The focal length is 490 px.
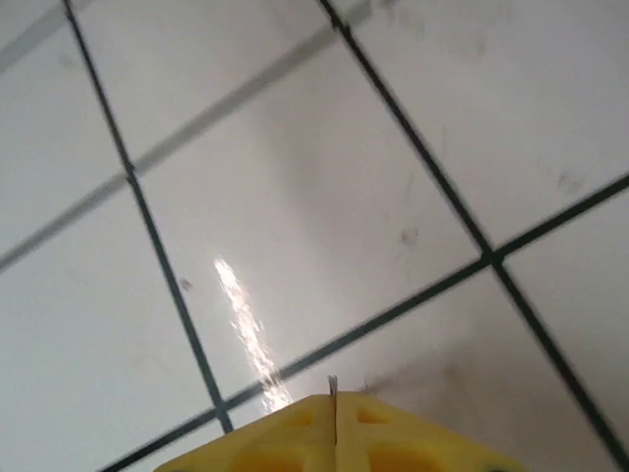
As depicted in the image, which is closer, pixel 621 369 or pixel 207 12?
pixel 621 369

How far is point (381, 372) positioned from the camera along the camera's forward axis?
0.15m

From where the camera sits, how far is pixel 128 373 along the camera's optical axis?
17.7cm

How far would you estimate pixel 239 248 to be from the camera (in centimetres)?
17.2

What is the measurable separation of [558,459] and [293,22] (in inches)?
6.68

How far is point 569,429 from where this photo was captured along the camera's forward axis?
126 millimetres

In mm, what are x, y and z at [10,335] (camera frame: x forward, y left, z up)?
(201, 126, -41)

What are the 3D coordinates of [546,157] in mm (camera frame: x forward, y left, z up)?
(143, -69, 23)

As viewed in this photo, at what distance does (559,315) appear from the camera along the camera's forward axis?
133 millimetres

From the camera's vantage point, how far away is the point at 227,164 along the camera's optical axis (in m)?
0.18

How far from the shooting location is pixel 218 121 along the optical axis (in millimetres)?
188

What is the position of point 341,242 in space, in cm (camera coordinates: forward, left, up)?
(16.0, -0.9, -0.2)

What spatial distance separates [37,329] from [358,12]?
17.6 cm

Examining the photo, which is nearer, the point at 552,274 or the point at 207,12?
the point at 552,274

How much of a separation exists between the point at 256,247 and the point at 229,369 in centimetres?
4.3

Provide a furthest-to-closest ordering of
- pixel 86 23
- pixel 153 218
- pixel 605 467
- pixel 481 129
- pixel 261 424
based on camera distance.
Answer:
pixel 86 23
pixel 153 218
pixel 481 129
pixel 605 467
pixel 261 424

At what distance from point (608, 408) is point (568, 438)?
0.043 feet

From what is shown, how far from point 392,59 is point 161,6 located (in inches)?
4.36

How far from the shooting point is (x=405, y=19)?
170 millimetres

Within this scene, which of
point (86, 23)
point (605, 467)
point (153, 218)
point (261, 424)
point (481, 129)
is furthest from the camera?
point (86, 23)

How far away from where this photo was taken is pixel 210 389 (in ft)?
0.54

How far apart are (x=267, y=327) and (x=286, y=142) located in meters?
0.07
